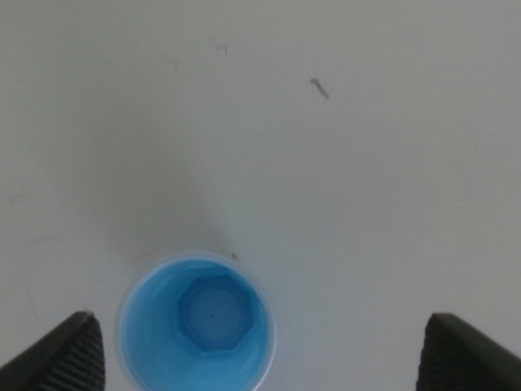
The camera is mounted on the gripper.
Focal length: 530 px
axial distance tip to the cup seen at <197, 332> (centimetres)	17.1
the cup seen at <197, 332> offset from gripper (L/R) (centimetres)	3.0 left
